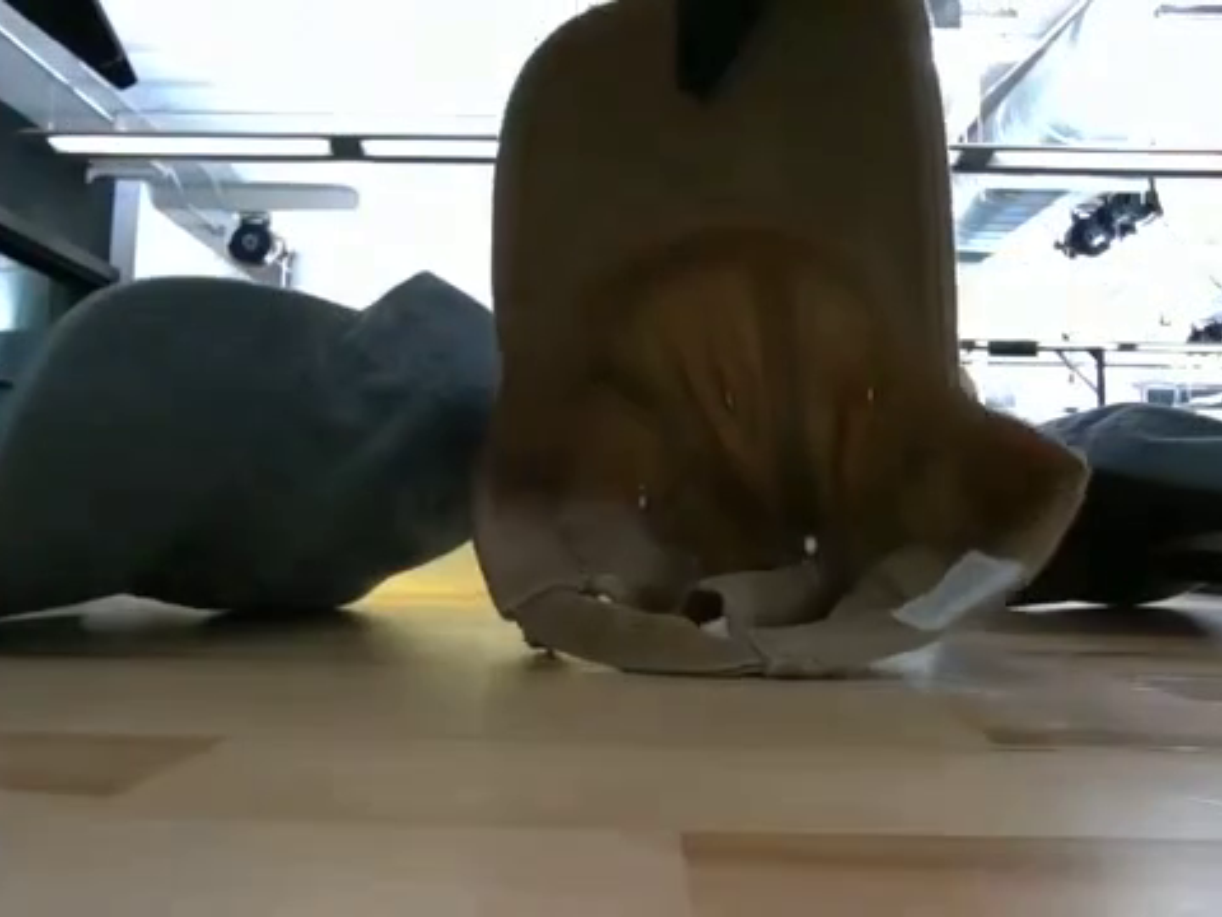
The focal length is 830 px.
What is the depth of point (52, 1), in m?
0.36
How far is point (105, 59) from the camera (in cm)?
37.5
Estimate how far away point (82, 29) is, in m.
0.37
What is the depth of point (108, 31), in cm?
37.1
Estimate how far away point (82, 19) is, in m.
0.36
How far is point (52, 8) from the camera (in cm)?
35.7
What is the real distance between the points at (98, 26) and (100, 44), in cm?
0.7
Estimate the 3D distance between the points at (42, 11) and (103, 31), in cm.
2.2
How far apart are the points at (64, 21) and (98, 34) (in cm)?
1.2
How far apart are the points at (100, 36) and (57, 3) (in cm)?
1.8
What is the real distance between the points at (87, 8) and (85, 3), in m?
0.002
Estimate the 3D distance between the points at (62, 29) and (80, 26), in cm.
0.7
